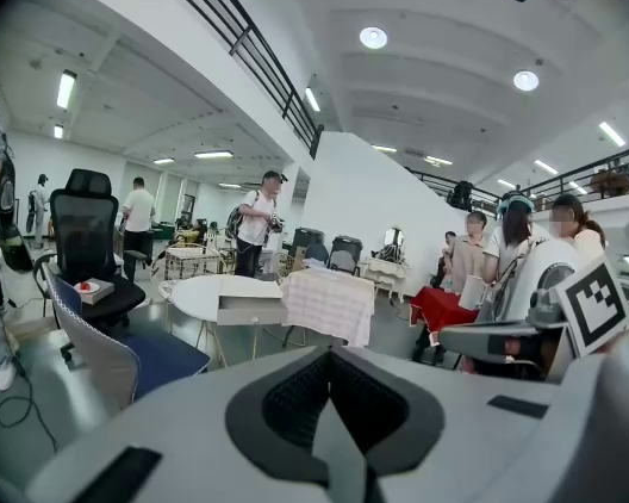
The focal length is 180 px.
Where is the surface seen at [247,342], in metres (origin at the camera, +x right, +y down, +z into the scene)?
(-0.594, 0.782, 1.418)

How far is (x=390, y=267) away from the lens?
11.118 feet

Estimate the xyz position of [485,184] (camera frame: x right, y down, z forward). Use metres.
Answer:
(7.759, -3.246, 5.993)

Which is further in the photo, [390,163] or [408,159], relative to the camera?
[408,159]

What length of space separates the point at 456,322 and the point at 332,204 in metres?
3.669

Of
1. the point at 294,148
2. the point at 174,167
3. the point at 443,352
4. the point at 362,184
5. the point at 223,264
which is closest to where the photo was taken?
the point at 443,352

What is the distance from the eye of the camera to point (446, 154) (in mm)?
5833

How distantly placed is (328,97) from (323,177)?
3.125 metres

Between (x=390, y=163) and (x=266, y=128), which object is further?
(x=390, y=163)

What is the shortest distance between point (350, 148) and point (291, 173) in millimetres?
1695

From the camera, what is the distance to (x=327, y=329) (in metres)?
1.242

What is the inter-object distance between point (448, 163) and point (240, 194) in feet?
29.427

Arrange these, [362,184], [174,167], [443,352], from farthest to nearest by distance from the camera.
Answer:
1. [174,167]
2. [362,184]
3. [443,352]

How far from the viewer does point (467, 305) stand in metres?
0.942

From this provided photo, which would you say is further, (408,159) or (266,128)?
(408,159)

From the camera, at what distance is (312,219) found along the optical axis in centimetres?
431.0

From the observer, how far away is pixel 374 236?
3877 mm

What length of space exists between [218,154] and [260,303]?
13.133 feet

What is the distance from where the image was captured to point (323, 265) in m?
3.087

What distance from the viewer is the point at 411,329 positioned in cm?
230.6

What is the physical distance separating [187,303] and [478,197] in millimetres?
7513

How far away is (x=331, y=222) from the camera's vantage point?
13.668 ft

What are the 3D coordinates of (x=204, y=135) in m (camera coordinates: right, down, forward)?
(-2.324, -2.427, 3.148)
